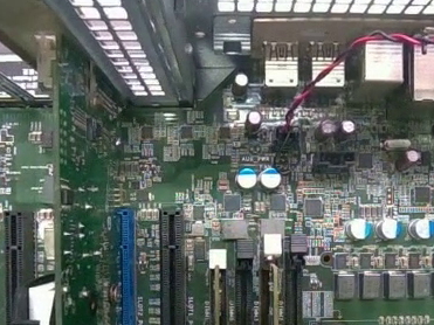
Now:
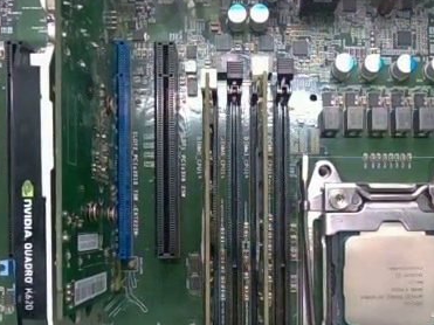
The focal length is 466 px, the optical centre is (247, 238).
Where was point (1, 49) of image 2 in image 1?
[0, 212]
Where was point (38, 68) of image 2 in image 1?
[37, 323]
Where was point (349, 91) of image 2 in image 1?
[364, 252]
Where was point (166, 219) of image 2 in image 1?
out of view
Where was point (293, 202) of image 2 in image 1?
out of view
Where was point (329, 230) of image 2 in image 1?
out of view
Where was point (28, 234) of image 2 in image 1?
out of view
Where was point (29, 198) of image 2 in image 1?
out of view
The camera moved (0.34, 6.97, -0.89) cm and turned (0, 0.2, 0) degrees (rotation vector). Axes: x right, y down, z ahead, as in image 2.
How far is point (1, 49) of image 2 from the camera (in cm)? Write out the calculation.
In image 1: (0, 212)
Lens distortion: small
With the camera's turn undone = (0, 212) rotated by (0, -0.2, 0) degrees = (-2, 212)
Parallax in y = 212 − 49 = 163 px
Pixels from centre = 212 − 238 = -26 px
Depth = (focal length × move down − pixels from centre × move ahead) ÷ parallax = (466 × 6.97 − (-26) × (-0.89)) ÷ 163 = (3248.02 − 23.14) ÷ 163 = 3224.88 ÷ 163 = 19.8 cm
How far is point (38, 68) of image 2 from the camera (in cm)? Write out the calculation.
In image 1: (37, 323)
Lens distortion: small
With the camera's turn undone = (37, 323) rotated by (0, -0.2, 0) degrees = (35, 323)
Parallax in y = 323 − 68 = 255 px
Pixels from centre = 323 − 238 = 85 px
Depth = (focal length × move down − pixels from centre × move ahead) ÷ parallax = (466 × 6.97 − 85 × (-0.89)) ÷ 255 = (3248.02 − (-75.65)) ÷ 255 = 3323.67 ÷ 255 = 13.0 cm
